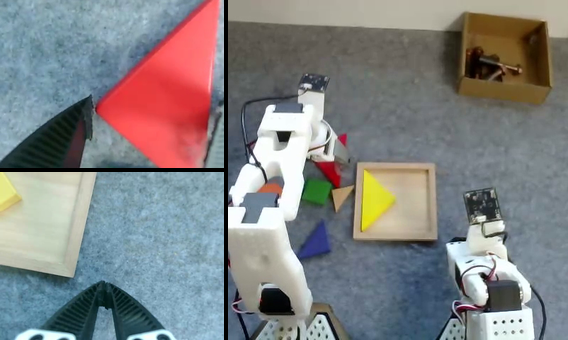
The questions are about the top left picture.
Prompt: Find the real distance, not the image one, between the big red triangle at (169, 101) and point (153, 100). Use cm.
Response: 0.7 cm.

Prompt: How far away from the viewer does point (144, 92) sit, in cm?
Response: 11.1 cm.

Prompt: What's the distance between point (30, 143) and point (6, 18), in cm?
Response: 5.4 cm.

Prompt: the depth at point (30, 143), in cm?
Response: 9.3 cm.

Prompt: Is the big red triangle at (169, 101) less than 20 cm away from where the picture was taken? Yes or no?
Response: Yes.

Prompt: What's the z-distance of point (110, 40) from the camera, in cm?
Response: 11.1 cm.

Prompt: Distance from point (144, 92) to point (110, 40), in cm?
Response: 2.6 cm.

